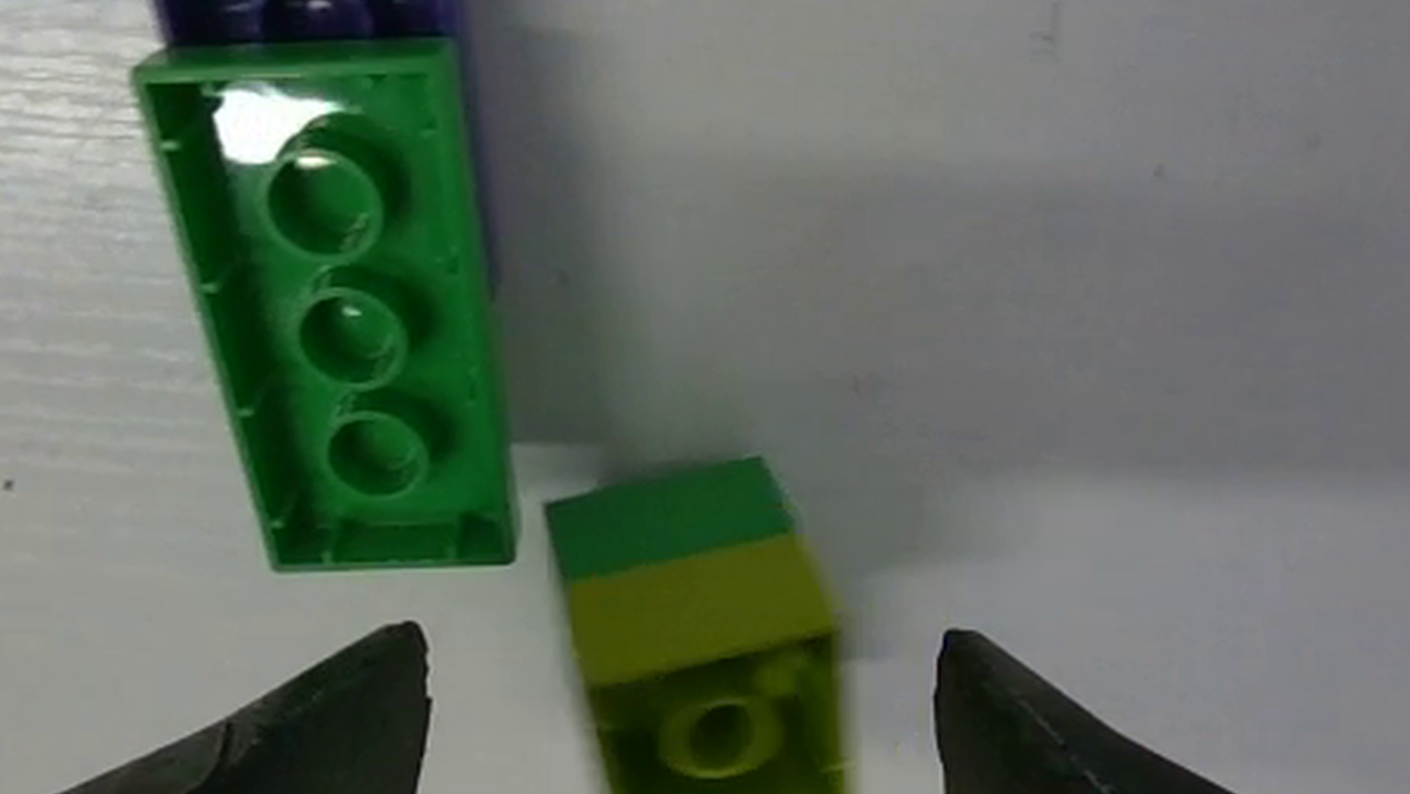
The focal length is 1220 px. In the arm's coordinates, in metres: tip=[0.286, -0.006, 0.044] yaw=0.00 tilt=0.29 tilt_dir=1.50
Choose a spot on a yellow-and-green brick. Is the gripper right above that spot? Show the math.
Yellow-and-green brick: pixel (697, 699)
Spot straight below the gripper: (676, 653)
Gap right in the picture ≈ 0.003 m
Gap up in the picture ≈ 0.012 m (as if seen from straight overhead; perspective puts the point's pixel below the landing spot)
Picture right, in the arm's axes = (cos(yaw), sin(yaw)) = (cos(0.00), sin(0.00)) = (1.000, 0.000)
Picture up, in the arm's axes = (-sin(yaw), cos(yaw)) = (0.000, 1.000)
Move = gap right × picture right + gap up × picture up = 0.003 × (1.000, 0.000) + 0.012 × (0.000, 1.000) = (0.003, 0.012) m
New position = tip + move = (0.286, -0.006) + (0.003, 0.012) = (0.289, 0.006) m
Length of the move = √(0.003² + 0.012²) = 0.012 m
Lined up (within 0.02 m)? 0.012 < 0.02, so yes
